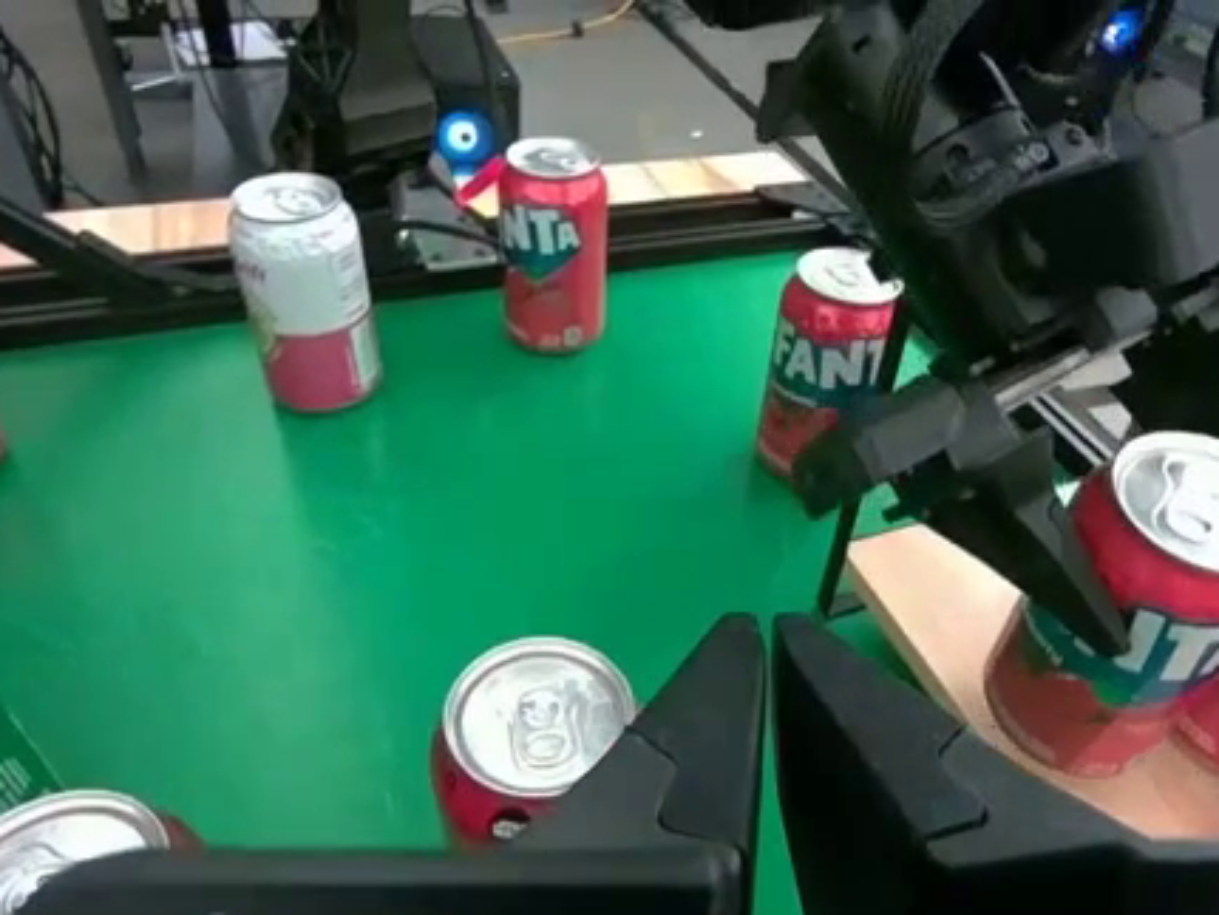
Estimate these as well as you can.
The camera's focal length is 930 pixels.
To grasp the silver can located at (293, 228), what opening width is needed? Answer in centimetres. The silver can located at (293, 228): about 6.2 centimetres.
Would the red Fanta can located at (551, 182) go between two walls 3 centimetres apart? No
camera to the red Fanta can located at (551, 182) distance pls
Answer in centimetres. Roughly 52.7 centimetres.
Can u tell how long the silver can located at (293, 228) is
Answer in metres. That's around 0.126 metres.
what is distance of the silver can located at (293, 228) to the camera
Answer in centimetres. That's 46.3 centimetres.
